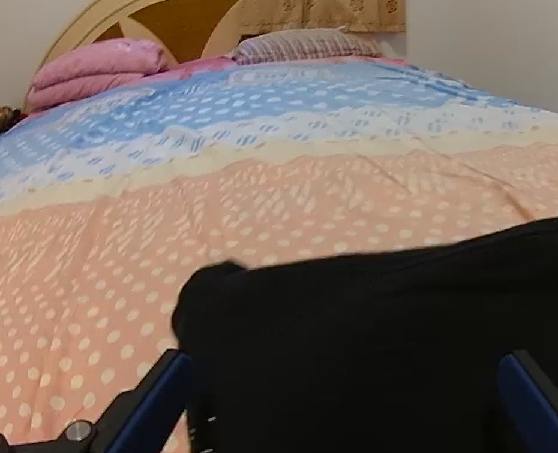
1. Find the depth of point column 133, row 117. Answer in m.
approximately 0.77 m
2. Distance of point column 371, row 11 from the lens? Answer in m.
approximately 1.67 m
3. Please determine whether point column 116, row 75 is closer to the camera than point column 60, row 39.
yes
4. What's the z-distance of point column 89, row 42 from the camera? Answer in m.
approximately 1.53 m
